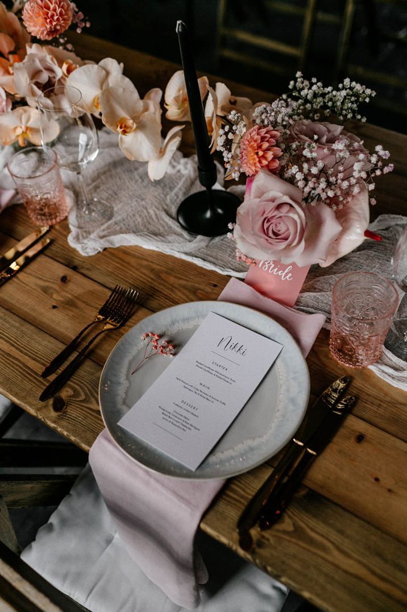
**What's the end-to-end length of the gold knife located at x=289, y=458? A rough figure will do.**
23 cm

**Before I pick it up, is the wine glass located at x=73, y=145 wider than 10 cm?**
no

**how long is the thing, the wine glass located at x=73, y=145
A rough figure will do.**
21 cm

